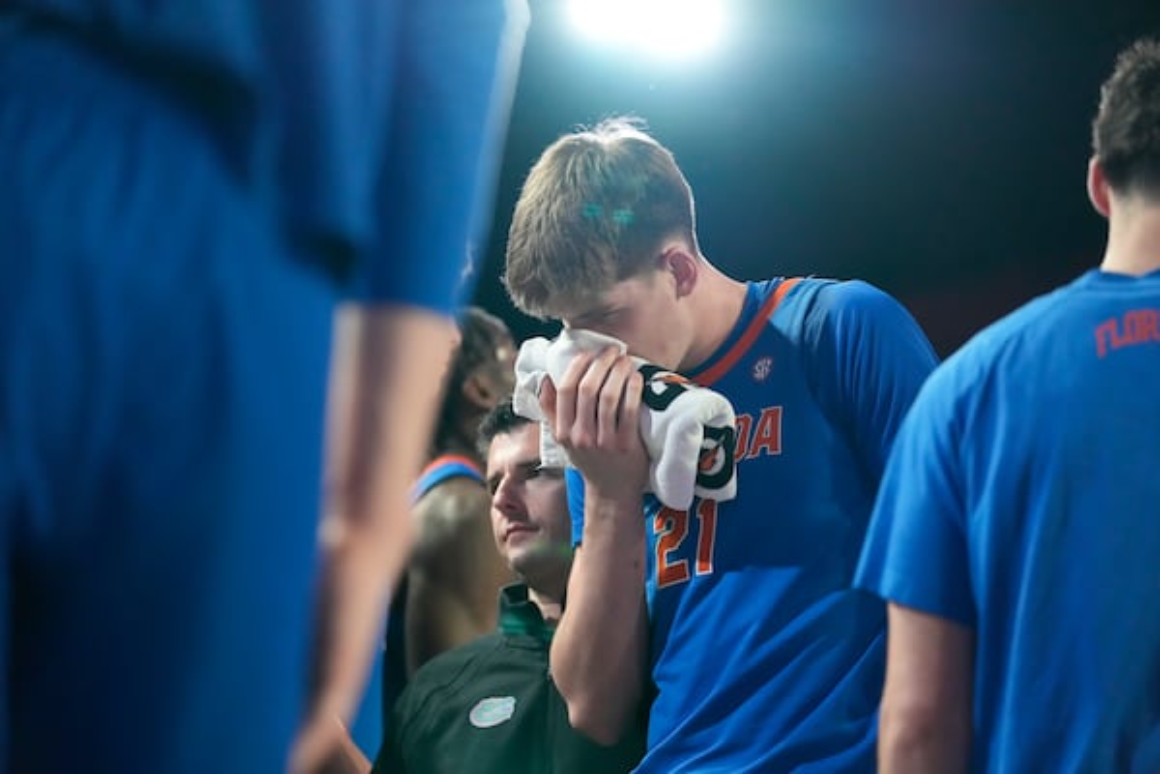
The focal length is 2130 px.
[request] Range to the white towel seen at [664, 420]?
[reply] About 2.355 m
